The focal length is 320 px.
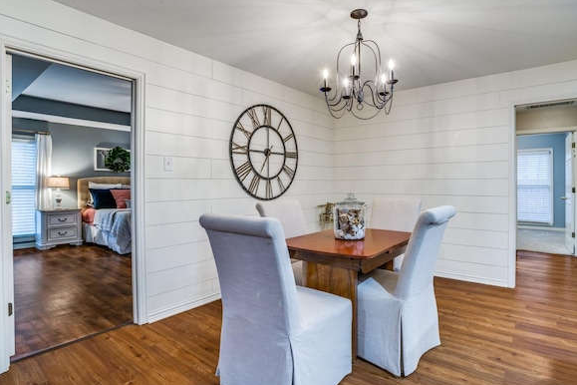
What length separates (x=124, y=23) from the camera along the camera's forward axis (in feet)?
8.00

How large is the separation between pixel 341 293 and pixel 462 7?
2067 mm

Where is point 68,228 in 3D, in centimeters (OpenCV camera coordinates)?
(-385, 63, 581)

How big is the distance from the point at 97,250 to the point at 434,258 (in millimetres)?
5328

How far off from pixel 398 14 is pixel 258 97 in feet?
5.82

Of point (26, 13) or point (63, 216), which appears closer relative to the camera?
point (26, 13)

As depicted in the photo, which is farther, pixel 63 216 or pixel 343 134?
pixel 63 216

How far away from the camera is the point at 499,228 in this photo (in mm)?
3386

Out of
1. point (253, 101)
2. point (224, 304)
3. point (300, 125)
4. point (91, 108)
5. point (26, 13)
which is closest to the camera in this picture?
point (224, 304)

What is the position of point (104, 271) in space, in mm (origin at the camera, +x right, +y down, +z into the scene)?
(-2320, 997, 4168)

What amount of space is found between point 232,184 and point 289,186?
0.88m

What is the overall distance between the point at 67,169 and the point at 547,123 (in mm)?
8174

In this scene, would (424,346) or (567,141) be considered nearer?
(424,346)

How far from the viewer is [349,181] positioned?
14.9ft

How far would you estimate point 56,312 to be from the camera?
114 inches

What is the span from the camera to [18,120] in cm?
555

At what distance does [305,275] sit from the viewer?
2191 mm

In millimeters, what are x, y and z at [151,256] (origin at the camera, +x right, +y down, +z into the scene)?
(-1117, 526, 2693)

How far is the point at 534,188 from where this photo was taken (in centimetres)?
709

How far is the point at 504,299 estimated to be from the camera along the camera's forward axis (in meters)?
3.03

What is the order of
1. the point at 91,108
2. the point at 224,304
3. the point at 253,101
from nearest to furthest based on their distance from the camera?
the point at 224,304, the point at 253,101, the point at 91,108

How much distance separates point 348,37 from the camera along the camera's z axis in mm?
2592

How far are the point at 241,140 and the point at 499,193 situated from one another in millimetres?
2825
